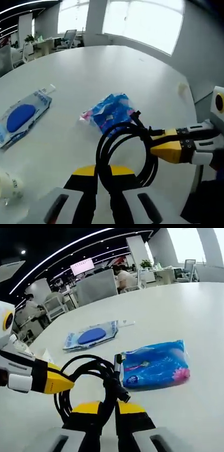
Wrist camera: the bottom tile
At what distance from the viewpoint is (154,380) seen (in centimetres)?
19.6

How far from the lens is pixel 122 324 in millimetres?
465

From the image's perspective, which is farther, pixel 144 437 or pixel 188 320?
pixel 188 320

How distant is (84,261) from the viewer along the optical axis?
2559 mm

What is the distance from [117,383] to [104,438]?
0.12 metres

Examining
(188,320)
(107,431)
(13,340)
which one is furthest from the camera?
(188,320)

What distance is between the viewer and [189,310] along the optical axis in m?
0.40

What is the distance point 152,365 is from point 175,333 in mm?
167

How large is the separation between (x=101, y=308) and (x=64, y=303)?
2594 mm

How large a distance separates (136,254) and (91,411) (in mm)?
5606

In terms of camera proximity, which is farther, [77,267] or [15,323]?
[15,323]

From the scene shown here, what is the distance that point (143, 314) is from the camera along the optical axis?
1.605ft

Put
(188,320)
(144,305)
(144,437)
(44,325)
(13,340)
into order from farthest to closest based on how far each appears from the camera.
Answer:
(44,325) > (144,305) > (188,320) > (13,340) > (144,437)

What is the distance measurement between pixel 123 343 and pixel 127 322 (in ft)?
0.45

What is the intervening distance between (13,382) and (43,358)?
0.22 meters

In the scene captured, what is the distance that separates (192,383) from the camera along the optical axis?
17.9 centimetres

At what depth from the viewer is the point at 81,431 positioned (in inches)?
2.16

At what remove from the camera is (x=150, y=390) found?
20.4 cm

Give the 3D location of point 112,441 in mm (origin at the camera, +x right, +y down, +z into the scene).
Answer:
(4, 168, 139)

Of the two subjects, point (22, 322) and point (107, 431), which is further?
point (22, 322)

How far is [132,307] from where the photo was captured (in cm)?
60.5

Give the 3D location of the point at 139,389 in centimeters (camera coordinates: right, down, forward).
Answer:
(5.7, 9.7, 21.2)

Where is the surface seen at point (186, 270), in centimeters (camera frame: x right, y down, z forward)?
(158.7, -151.1, 175.4)
